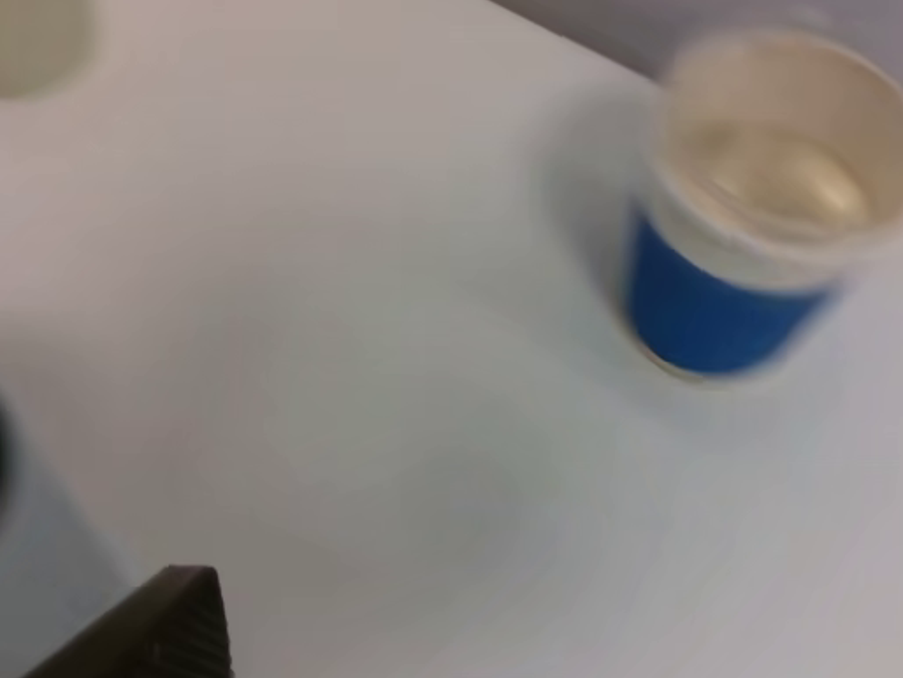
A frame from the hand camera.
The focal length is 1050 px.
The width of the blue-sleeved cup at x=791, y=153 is 6.0cm.
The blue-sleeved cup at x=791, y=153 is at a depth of 28.5cm.
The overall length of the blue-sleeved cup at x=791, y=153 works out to 9.2cm.
